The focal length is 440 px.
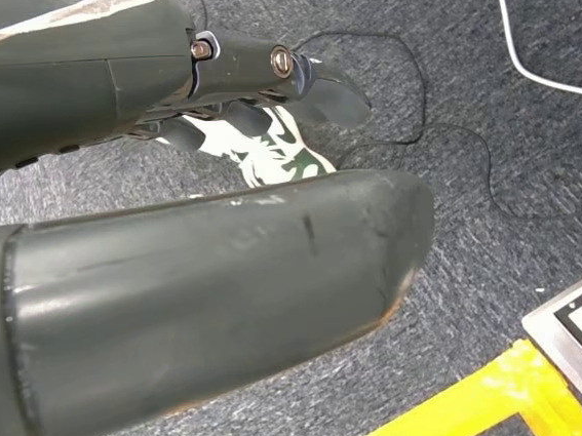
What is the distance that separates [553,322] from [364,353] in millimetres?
237

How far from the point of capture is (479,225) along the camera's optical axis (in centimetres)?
63.5

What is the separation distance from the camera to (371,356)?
2.066 feet

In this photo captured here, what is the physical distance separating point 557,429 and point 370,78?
564 mm

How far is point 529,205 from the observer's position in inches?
24.51

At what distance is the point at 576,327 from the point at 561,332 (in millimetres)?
17

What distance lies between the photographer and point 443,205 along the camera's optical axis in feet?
2.165

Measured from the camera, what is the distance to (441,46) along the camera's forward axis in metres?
0.740

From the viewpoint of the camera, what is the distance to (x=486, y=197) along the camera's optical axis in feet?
2.111

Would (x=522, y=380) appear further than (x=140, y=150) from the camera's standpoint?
No

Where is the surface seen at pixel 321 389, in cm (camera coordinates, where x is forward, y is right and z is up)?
(63.6, 4.3, -24.6)

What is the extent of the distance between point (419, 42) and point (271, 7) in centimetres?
31.1

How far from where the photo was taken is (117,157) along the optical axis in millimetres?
892

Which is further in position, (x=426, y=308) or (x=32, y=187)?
(x=32, y=187)

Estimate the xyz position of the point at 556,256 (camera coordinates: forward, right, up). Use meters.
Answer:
(0.593, 0.338, -0.050)

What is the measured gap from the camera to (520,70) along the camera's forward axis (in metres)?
0.685

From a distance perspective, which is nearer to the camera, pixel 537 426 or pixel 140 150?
pixel 537 426

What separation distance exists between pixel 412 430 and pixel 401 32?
0.623 m

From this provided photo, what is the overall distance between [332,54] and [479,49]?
0.240m

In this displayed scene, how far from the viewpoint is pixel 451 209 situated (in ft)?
2.146

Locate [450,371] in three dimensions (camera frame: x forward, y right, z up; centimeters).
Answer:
(59.3, 20.6, -20.1)
